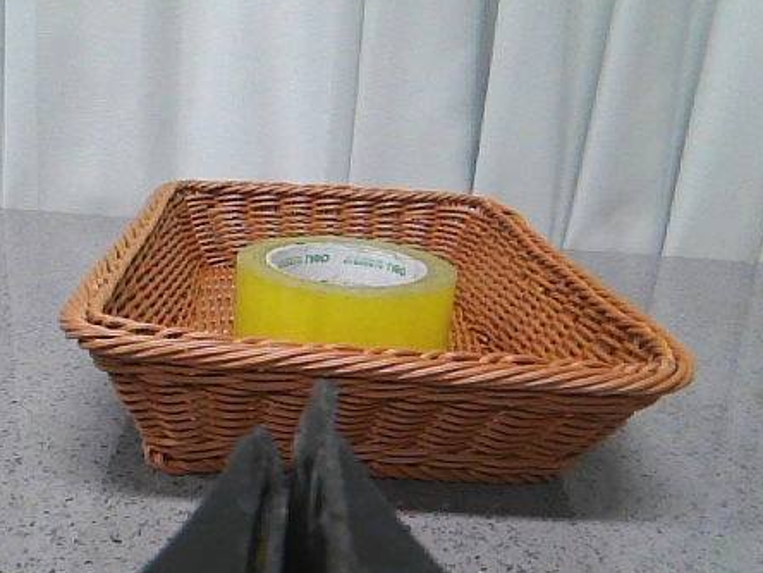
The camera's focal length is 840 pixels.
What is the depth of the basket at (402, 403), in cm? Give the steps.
Actual span: about 24.1 cm
Edges: (60, 323), (677, 341)
Span in pixels = sqrt((677 - 60)^2 + (341 - 323)^2) = 617 px
Distance from the camera = focal length * actual span / span in pixels = 840 * 24.1 / 617 = 32.8 cm
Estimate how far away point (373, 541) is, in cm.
8.7
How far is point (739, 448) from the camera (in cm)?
40.5
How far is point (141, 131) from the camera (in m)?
0.765
